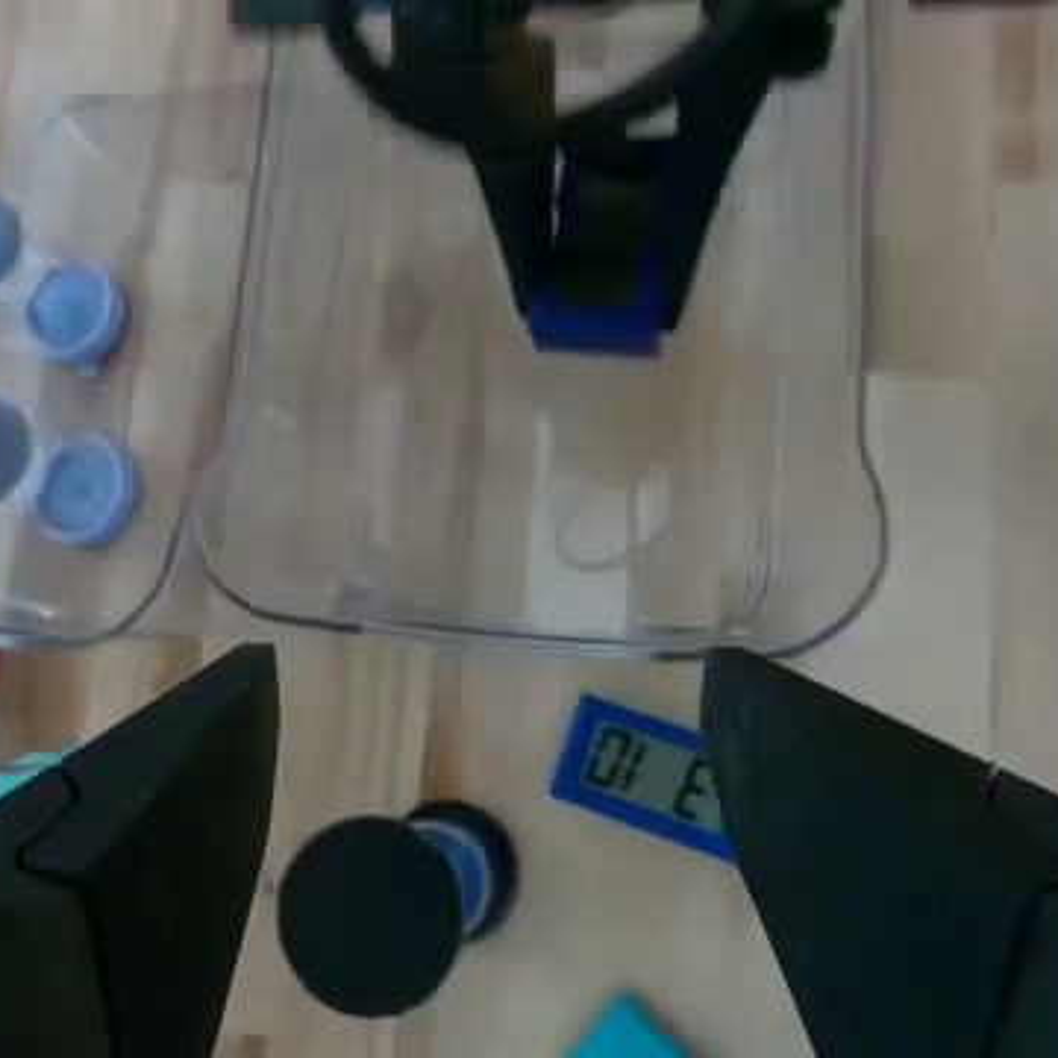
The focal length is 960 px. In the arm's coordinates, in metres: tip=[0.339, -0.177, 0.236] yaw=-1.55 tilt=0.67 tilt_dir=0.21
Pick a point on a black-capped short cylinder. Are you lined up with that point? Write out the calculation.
Black-capped short cylinder: at (368, 912)
Where the gripper would land, going straight down: (528, 789)
Error right in the image ≈ -0.037 m
Error up in the image ≈ -0.032 m
Image right, in the arm's axes = (cos(yaw), sin(yaw)) = (cos(-1.55), sin(-1.55)) = (0.021, -1.000)
Image up, in the arm's axes = (-sin(yaw), cos(yaw)) = (1.000, 0.021)
Move = error right · image right + error up · image up = -0.037 · (0.021, -1.000) + (-0.032) · (1.000, 0.021) = (-0.033, 0.036) m
Target = tip + move = (0.339, -0.177) + (-0.033, 0.036) = (0.306, -0.141) m
Distance to move = √((-0.033)² + 0.036²) = 0.049 m
Lined up (within 0.02 m)? 0.049 ≥ 0.02, so no
